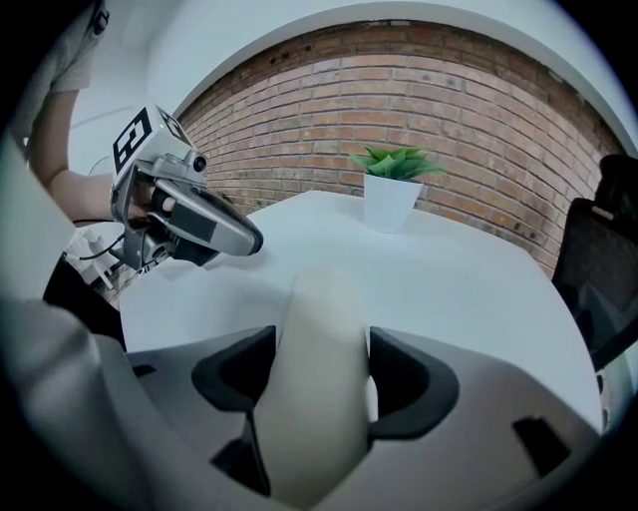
I'd like the distance from the camera to the green plant at (391, 190).
It's about 21.7 cm away.

Which is closer: pixel (225, 237), pixel (272, 208)?
Pixel (225, 237) is nearer.

Tell me which of pixel (322, 122) and pixel (352, 341) is more distant from the lens.
Farther: pixel (322, 122)

